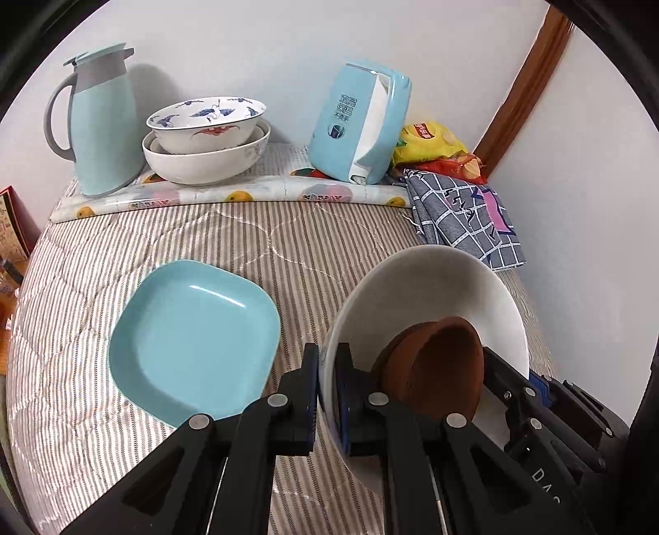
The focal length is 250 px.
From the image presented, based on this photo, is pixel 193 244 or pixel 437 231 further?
pixel 437 231

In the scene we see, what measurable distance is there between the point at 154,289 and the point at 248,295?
9.4 cm

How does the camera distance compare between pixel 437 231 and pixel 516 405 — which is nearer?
pixel 516 405

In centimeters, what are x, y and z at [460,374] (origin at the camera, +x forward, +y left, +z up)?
(11.8, -7.3, -4.8)

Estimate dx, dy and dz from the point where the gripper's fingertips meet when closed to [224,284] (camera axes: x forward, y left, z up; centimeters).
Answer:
(9.1, 9.3, 3.6)

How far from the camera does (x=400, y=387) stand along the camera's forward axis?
0.087 m

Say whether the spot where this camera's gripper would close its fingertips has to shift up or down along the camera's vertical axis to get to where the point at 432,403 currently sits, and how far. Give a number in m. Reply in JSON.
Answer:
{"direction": "down", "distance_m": 0.026}

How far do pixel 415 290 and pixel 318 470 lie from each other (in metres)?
0.179

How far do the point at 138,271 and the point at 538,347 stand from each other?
640 millimetres

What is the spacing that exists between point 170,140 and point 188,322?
229 mm

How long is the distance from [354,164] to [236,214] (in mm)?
193

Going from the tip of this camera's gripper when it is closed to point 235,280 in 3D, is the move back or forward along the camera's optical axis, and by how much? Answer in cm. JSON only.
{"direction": "forward", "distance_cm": 8.8}

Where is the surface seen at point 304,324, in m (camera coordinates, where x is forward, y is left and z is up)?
(0.255, 0.021, -0.039)

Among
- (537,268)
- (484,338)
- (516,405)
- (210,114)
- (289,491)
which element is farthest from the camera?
(537,268)

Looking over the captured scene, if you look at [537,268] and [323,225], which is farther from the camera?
[537,268]

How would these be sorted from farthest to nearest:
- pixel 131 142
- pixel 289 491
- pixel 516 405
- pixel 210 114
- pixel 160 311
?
pixel 210 114 > pixel 131 142 > pixel 160 311 > pixel 289 491 > pixel 516 405

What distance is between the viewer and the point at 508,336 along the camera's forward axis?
4.69 inches

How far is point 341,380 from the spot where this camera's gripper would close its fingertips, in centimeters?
4.6

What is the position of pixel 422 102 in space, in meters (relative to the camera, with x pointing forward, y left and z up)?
(0.420, -0.214, 0.405)

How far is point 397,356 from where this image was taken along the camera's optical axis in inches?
3.68

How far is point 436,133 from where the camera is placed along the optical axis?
41.6 centimetres

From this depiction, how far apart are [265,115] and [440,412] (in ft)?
1.663

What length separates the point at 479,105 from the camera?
0.427m

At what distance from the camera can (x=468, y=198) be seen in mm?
389

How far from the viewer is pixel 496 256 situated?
408 millimetres

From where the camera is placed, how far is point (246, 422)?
6.6cm

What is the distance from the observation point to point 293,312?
260 mm
